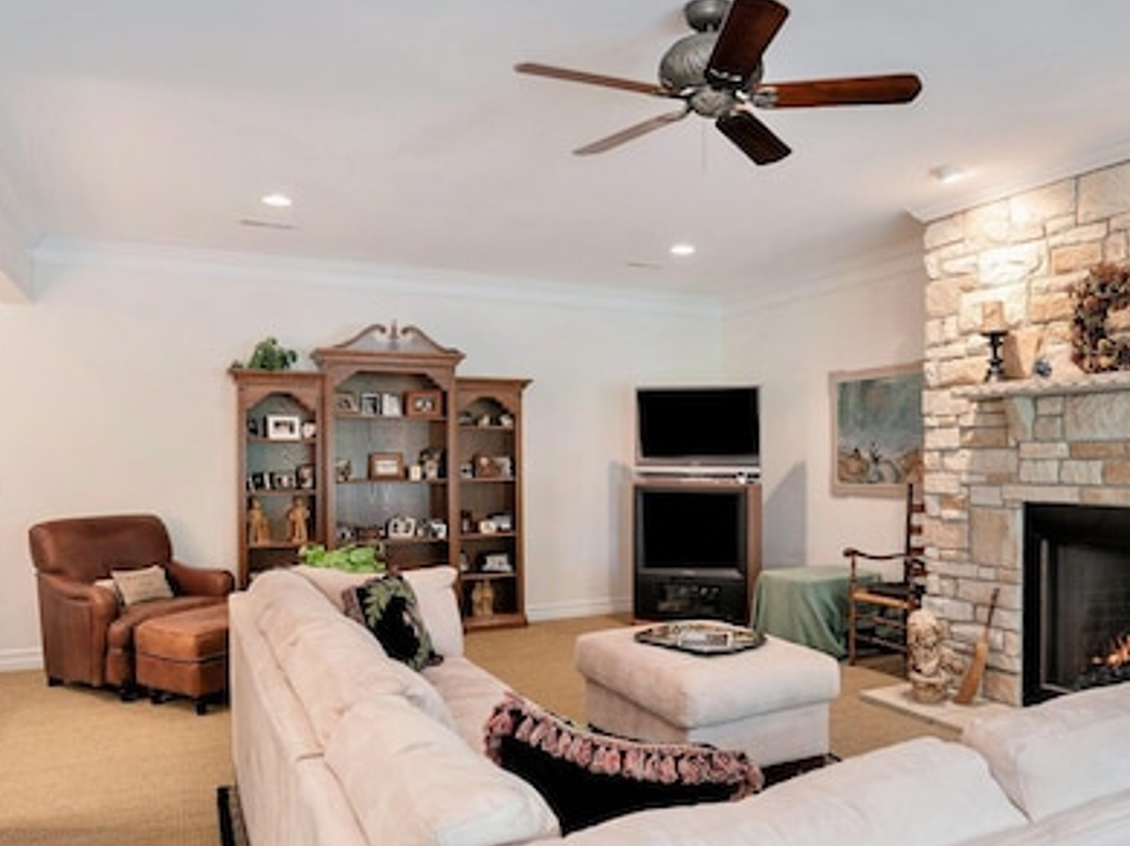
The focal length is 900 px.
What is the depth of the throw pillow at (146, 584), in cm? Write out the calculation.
Edges: (114, 591), (168, 579)
Physical size: about 30.3 cm
Size in the image = sqrt((168 - 114)^2 + (591 - 579)^2) = 55 px
Depth = focal length * physical size / size in the image = 900 * 30.3 / 55 = 495.8 cm
